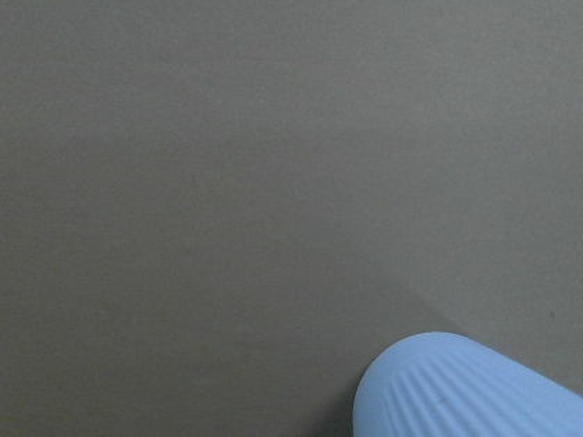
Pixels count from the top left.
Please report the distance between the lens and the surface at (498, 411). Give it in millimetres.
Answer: 161 millimetres.
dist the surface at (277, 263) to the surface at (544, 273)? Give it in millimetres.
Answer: 93 millimetres.
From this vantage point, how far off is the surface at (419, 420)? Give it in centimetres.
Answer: 16.4 centimetres.
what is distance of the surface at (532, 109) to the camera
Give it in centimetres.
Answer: 21.7 centimetres.
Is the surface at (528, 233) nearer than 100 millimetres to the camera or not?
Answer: No.
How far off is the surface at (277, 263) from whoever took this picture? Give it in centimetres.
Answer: 21.8 centimetres.
